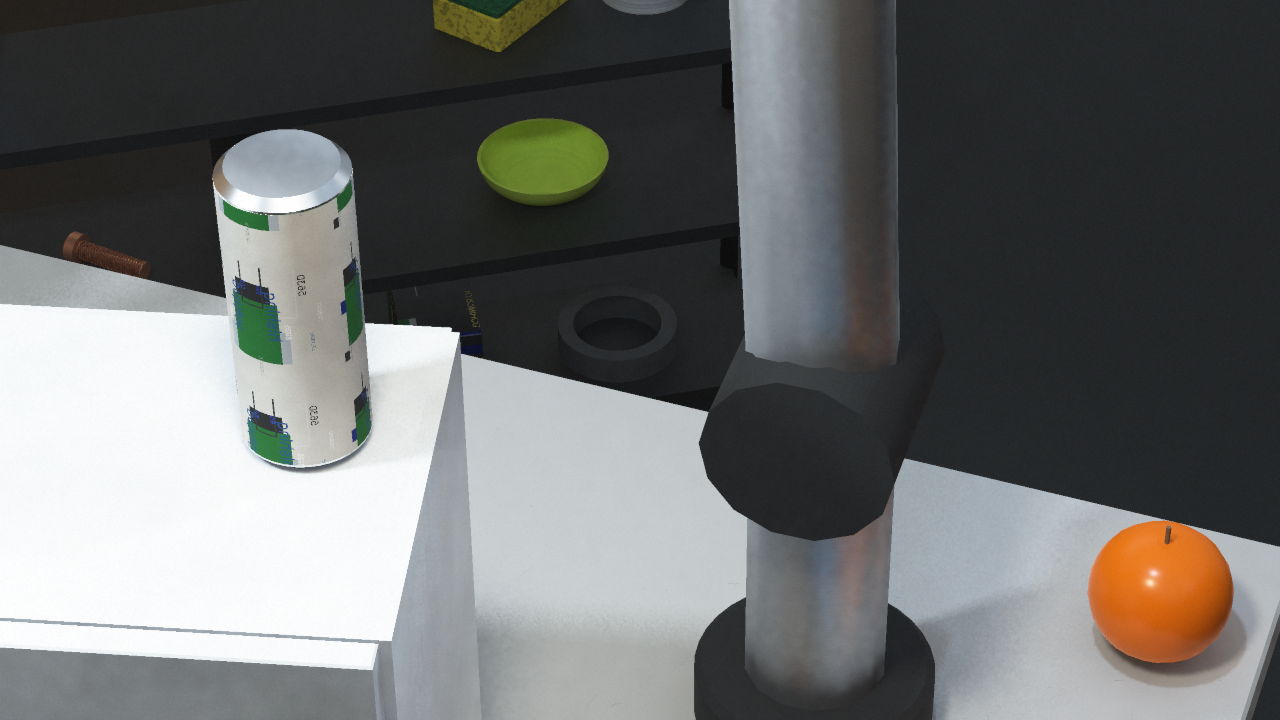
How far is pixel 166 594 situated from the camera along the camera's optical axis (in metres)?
1.22

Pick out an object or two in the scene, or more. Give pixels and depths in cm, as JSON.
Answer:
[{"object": "can", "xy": [294, 296], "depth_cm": 121.7}]

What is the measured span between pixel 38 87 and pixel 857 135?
4.192 feet

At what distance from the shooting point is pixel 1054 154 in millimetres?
2982

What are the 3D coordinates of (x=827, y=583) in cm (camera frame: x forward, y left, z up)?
(145.3, -8.6, -10.2)

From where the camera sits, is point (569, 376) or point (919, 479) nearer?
point (919, 479)

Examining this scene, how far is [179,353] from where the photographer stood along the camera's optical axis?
1335 millimetres

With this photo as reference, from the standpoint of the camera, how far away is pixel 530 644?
1590mm

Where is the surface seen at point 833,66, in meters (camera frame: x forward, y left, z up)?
(1.279, -0.078, 0.118)

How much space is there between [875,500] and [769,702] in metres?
0.16

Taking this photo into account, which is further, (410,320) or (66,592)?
(410,320)

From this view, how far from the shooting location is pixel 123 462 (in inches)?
50.43

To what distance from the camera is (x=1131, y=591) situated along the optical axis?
5.048 feet

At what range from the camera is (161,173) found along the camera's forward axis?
116.94 inches

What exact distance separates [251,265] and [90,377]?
14.5 cm

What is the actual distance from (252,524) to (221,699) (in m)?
0.08

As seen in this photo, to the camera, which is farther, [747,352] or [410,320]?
[410,320]

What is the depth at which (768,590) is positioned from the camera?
1470mm
